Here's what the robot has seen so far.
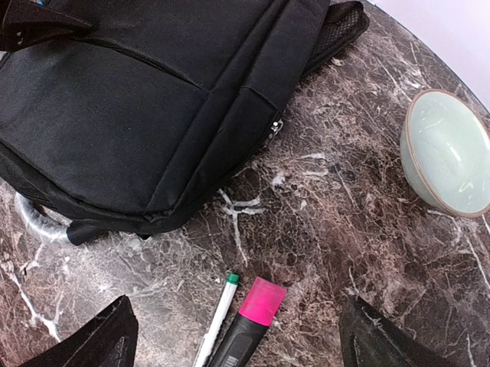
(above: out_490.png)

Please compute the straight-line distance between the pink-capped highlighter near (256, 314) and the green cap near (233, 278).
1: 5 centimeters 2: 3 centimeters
2
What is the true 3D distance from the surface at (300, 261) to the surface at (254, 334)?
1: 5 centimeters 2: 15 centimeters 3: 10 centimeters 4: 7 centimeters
4
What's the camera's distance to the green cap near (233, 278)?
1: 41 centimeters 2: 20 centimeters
2
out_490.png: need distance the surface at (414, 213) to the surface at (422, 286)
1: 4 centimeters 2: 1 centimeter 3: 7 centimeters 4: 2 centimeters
3
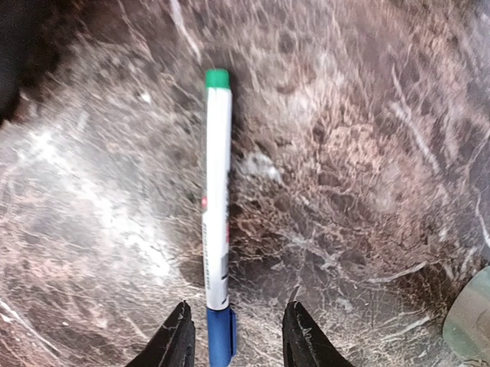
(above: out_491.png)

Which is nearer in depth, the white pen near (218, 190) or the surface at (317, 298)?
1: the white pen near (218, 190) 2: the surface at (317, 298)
1
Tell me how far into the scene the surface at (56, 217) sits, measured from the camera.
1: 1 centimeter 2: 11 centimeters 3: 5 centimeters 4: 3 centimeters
2
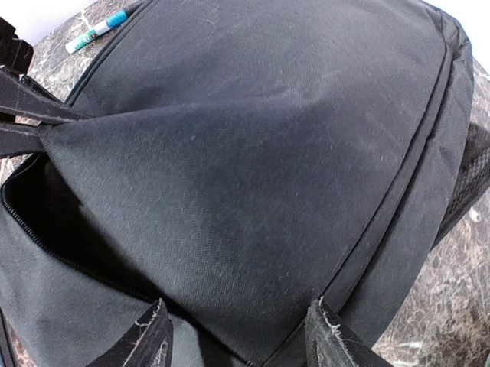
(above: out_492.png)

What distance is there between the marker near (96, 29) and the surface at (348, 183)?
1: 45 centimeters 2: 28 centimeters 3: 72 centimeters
1
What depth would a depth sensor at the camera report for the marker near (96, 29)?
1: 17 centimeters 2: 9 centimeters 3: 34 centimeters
3
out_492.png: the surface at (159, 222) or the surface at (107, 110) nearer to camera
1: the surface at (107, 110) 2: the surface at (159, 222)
2
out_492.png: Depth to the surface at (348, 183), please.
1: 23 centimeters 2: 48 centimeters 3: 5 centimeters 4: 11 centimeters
4
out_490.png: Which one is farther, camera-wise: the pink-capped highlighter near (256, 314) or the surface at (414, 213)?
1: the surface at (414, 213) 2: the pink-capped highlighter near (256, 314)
1
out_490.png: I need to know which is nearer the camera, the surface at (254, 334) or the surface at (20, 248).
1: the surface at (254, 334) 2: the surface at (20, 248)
1
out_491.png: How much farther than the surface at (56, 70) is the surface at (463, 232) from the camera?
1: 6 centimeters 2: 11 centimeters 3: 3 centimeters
3
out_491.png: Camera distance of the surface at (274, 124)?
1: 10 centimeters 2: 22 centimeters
1
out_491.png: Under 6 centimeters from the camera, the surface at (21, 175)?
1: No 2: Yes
1
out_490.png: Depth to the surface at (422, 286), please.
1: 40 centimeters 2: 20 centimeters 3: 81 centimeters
2
